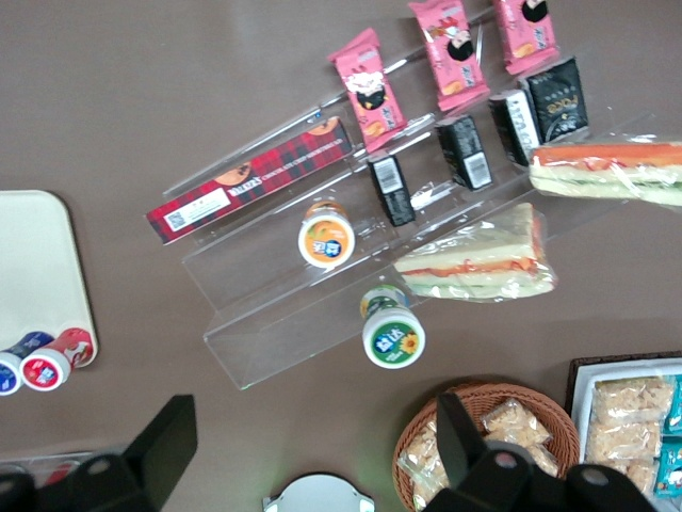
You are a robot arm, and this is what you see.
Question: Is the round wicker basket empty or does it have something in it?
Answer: The basket has clear-wrapped, pale brown food packs in it.

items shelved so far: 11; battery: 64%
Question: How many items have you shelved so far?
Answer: 11 items

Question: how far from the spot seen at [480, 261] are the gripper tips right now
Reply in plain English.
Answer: About 24.4 cm from the spot seen at [480, 261].

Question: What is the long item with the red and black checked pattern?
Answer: It is a long box, with a barcode and round cookies pictured on it.

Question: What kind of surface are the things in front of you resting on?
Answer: A plain grey-brown surface

